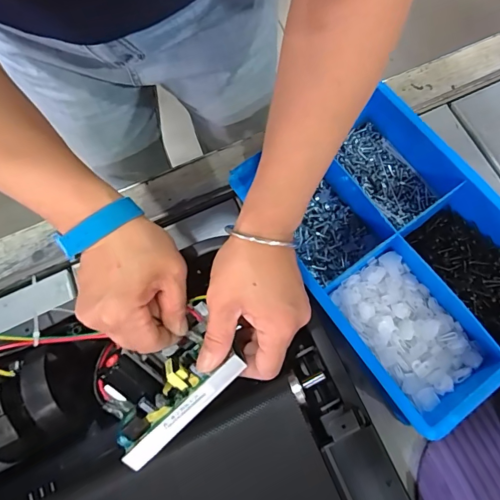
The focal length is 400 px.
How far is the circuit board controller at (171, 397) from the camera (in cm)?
33.9
